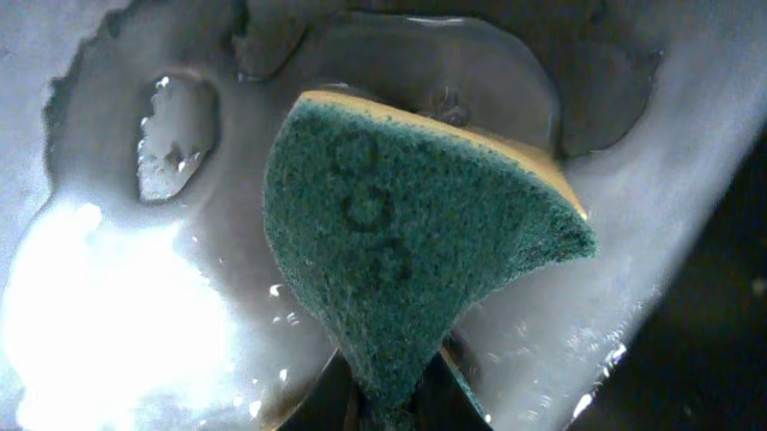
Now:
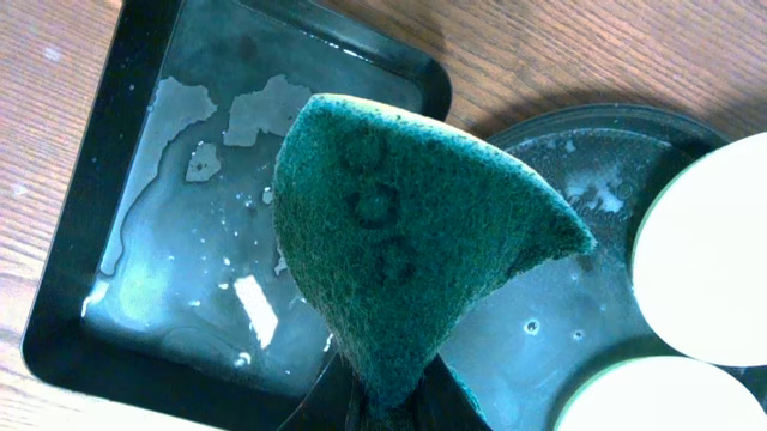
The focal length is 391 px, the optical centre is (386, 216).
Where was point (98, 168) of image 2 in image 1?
out of view
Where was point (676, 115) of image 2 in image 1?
out of view
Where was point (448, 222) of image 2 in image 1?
moved
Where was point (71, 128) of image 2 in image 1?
out of view
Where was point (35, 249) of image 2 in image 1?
out of view
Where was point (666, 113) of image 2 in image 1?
out of view
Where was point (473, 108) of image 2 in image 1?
out of view
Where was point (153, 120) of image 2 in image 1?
out of view
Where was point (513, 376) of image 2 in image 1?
out of view
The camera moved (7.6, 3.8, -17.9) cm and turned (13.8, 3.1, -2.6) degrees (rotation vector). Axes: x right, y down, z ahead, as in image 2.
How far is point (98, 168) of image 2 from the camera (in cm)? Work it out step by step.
Same point in image 1: out of view, so can't triangulate
Depth by eye ≈ 23.1 cm
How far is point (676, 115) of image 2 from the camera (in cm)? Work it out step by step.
Same point in image 1: out of view, so can't triangulate
Depth by eye ≈ 28.5 cm
